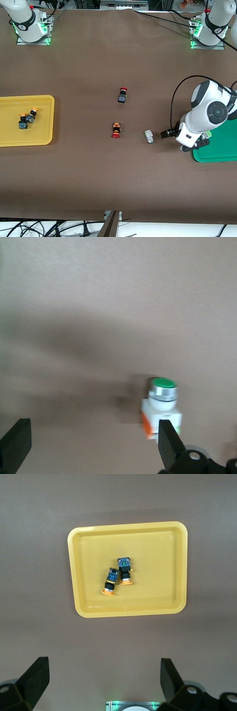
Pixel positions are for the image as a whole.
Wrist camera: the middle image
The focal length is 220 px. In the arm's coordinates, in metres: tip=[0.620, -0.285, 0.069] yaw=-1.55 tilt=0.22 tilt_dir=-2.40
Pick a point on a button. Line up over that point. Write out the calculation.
Button: pixel (162, 405)
Where the gripper would land: (89, 383)
Offset right in the image ≈ 0.074 m
Offset up in the image ≈ -0.021 m
Image right, in the arm's axes = (cos(yaw), sin(yaw)) = (cos(-1.55), sin(-1.55)) = (0.021, -1.000)
Image up, in the arm's axes = (-sin(yaw), cos(yaw)) = (1.000, 0.021)
Move = offset right * image right + offset up * image up = 0.074 * (0.021, -1.000) + (-0.021) * (1.000, 0.021) = (-0.019, -0.074) m
New position = tip + move = (0.620, -0.285) + (-0.019, -0.074) = (0.601, -0.359) m
Distance to move = sqrt((-0.019)^2 + (-0.074)^2) = 0.076 m
Lined up before moving (within 0.02 m)? 0.076 >= 0.02, so no
